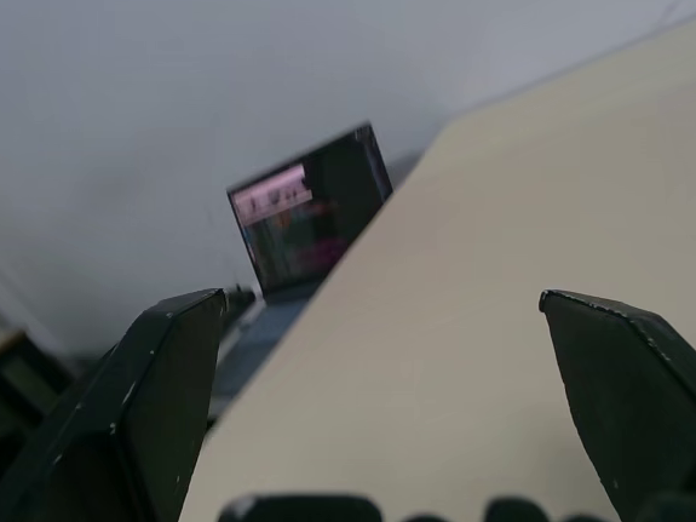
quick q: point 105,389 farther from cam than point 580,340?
no
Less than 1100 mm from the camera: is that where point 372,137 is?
yes
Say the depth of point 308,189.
808 mm
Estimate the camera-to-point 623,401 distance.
75 mm
